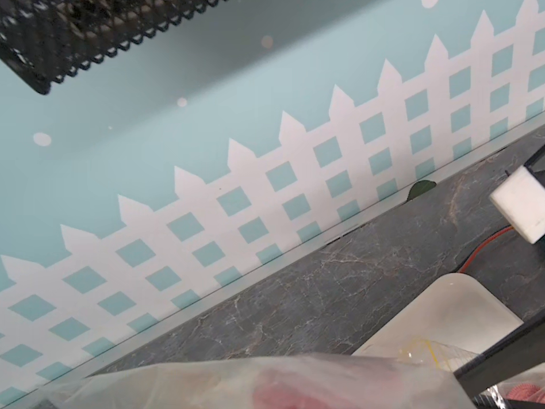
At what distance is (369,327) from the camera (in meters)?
0.393

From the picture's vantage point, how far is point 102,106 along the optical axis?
14.65 inches

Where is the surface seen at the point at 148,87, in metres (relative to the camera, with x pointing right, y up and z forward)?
(-0.101, 0.093, 0.372)

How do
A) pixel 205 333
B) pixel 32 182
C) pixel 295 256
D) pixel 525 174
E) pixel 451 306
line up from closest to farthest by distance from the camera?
pixel 525 174 < pixel 451 306 < pixel 32 182 < pixel 205 333 < pixel 295 256

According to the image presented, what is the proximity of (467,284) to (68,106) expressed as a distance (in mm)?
389

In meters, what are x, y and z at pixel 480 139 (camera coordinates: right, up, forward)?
(0.296, 0.088, 0.509)

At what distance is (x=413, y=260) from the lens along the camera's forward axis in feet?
1.376

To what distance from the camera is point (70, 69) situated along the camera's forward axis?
0.182 m

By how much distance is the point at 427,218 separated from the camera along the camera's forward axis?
0.447m

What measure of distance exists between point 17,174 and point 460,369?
38.5 cm

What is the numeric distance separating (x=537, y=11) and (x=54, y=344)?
67.8cm

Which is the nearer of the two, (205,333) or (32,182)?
(32,182)

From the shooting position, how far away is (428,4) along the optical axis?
38.4cm

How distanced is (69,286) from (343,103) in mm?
351

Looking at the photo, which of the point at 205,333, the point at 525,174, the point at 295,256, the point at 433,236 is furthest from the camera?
the point at 295,256

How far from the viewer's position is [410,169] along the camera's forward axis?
1.662ft

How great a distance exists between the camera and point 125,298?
501 mm

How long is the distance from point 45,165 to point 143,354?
0.742ft

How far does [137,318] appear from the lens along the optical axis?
0.523 m

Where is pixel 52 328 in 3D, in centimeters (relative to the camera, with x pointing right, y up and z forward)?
(-24.4, -13.6, 49.5)

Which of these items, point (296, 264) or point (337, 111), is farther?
point (296, 264)

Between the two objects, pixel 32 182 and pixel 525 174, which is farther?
pixel 32 182

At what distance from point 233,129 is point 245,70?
5.7 cm
